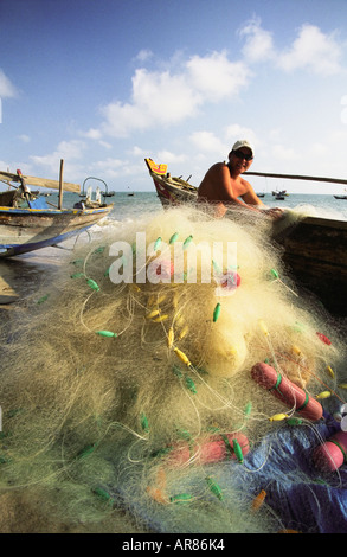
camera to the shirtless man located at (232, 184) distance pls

The depth at the shirtless man located at (232, 184) is 2.91 metres.

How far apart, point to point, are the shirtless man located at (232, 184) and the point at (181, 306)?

The 3D distance between the shirtless man located at (232, 184) and the point at (181, 306) comes to 1.77 metres.

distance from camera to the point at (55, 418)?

The camera is separated from the point at (55, 418) by 1.50 metres.

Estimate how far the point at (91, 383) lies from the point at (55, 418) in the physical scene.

From the point at (55, 418) to the point at (91, 383) it is 0.23 metres.

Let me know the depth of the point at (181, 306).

The distance between the lens and the point at (181, 306) is 1.54 metres.

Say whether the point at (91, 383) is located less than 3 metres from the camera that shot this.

yes

